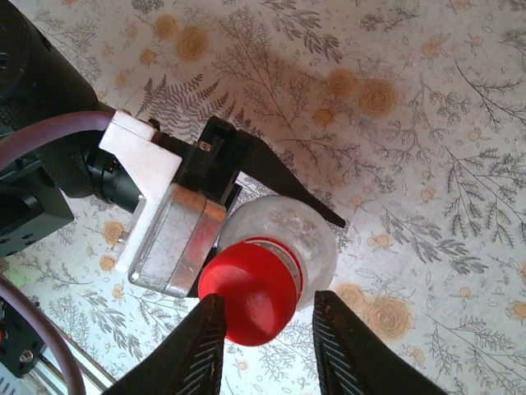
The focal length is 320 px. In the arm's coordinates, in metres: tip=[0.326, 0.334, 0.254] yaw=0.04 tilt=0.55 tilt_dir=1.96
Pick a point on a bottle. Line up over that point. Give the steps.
Bottle: at (276, 258)
Where the gripper would land: (270, 307)
Gap right in the picture ~ 0.003 m
Gap up in the picture ~ 0.015 m
Picture right, in the arm's axes = (cos(yaw), sin(yaw)) = (cos(0.04), sin(0.04)) = (0.999, 0.040)
Picture up, in the arm's axes = (-sin(yaw), cos(yaw)) = (-0.040, 0.999)
Move = gap right * picture right + gap up * picture up = 0.003 * (0.999, 0.040) + 0.015 * (-0.040, 0.999) = (0.002, 0.015) m
New position = tip + move = (0.326, 0.334) + (0.002, 0.015) = (0.328, 0.349) m
Distance to move = sqrt(0.002**2 + 0.015**2) = 0.015 m
Already lined up (within 0.02 m)? 0.015 < 0.02, so yes
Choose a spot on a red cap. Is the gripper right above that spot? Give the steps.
Red cap: at (255, 283)
Where the gripper would land: (270, 307)
Gap right in the picture ~ -0.003 m
Gap up in the picture ~ 0.008 m
Picture right, in the arm's axes = (cos(yaw), sin(yaw)) = (cos(0.04), sin(0.04)) = (0.999, 0.040)
Picture up, in the arm's axes = (-sin(yaw), cos(yaw)) = (-0.040, 0.999)
Move = gap right * picture right + gap up * picture up = -0.003 * (0.999, 0.040) + 0.008 * (-0.040, 0.999) = (-0.003, 0.008) m
New position = tip + move = (0.326, 0.334) + (-0.003, 0.008) = (0.323, 0.342) m
Distance to move = sqrt((-0.003)**2 + 0.008**2) = 0.009 m
Lined up (within 0.02 m)? 0.009 < 0.02, so yes
